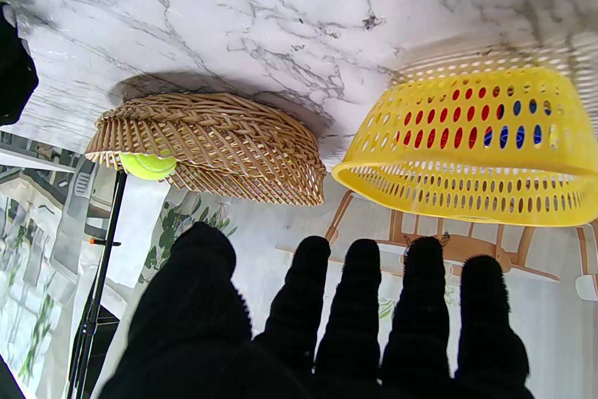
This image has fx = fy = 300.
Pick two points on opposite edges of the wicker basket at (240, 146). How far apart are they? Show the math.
Real span ≈ 24.9 cm
Edge pixels: (96, 122), (320, 161)
Span in pixels = √((320 − 96)² + (161 − 122)²) = 227 px
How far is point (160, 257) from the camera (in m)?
1.030
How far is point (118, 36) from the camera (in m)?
0.216
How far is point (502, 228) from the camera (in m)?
0.639
